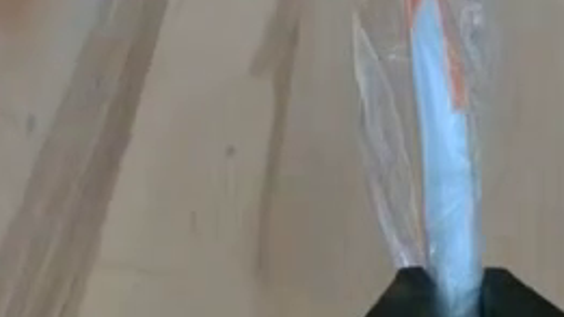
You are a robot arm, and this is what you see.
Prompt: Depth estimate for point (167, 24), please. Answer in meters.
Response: 0.252 m.

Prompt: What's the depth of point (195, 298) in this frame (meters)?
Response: 0.196 m.

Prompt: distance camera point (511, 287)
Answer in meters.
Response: 0.092 m.

